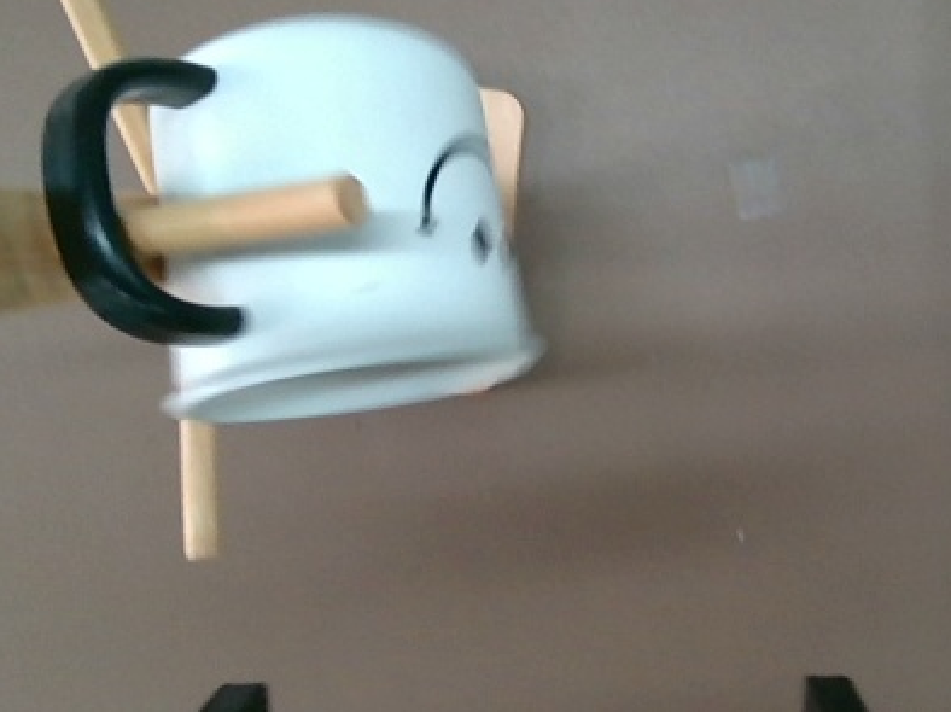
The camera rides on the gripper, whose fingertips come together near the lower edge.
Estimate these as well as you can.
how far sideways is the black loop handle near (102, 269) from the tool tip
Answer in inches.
Left by 3.3 inches

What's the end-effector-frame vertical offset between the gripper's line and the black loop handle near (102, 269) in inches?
Up by 3.0 inches

